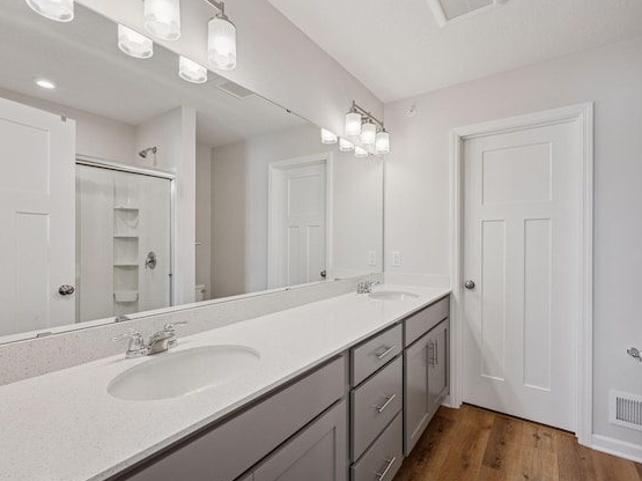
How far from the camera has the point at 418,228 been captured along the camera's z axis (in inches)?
94.4

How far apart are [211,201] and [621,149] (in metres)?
2.21

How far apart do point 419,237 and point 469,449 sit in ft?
4.53

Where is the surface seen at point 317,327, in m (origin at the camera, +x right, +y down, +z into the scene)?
(-0.01, 0.37, 1.33)

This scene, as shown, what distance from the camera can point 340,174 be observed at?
217cm

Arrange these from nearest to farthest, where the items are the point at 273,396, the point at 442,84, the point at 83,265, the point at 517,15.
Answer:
the point at 273,396
the point at 83,265
the point at 517,15
the point at 442,84

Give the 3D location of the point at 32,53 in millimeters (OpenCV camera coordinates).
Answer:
(-786, -511, 919)

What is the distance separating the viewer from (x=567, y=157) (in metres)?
1.89

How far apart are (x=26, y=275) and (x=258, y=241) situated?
2.84 ft

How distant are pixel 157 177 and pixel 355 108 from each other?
1.45 meters

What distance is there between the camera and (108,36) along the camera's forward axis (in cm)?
105

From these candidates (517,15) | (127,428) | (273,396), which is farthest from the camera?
(517,15)

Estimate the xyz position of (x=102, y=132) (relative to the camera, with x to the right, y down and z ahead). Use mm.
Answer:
(-679, -337, 1033)

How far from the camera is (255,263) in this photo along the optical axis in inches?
62.2

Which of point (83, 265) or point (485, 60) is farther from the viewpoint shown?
point (485, 60)

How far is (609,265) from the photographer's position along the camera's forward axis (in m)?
1.73

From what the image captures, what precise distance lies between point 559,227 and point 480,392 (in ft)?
4.15

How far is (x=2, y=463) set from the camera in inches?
21.2

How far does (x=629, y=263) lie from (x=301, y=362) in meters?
1.94

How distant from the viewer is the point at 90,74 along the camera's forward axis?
3.36 feet

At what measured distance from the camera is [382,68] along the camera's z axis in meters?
2.12

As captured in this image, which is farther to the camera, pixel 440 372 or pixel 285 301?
pixel 440 372

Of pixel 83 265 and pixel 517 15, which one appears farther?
pixel 517 15
